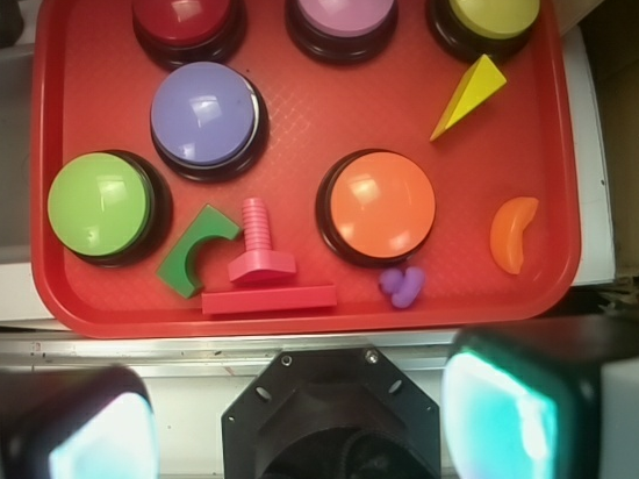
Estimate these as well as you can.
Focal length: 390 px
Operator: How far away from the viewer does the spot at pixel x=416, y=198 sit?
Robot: Depth: 26.3 cm.
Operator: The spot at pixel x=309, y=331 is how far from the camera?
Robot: Estimated at 27.7 cm.
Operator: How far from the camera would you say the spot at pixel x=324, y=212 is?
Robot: It's about 26.6 cm away.
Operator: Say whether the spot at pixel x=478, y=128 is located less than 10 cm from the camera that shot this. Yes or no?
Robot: No.
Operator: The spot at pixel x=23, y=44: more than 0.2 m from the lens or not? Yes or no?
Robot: Yes.
